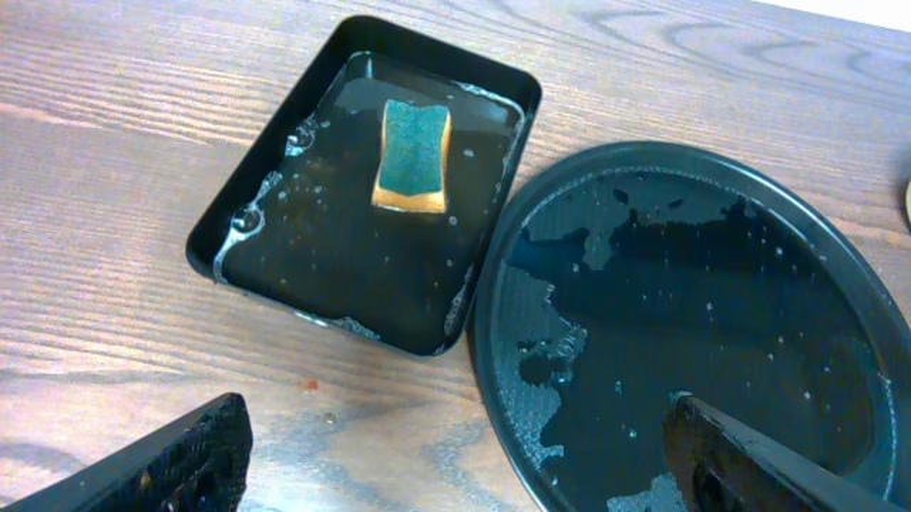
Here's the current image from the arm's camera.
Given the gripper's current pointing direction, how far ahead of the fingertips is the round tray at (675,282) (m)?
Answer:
0.26 m
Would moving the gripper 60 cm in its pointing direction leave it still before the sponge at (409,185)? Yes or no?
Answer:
No
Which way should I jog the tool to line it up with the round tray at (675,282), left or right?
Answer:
Right
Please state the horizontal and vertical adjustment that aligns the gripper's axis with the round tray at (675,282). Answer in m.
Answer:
Right 0.18 m; down 0.11 m
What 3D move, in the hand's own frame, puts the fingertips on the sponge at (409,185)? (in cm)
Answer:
Left 4 cm; down 3 cm; forward 26 cm
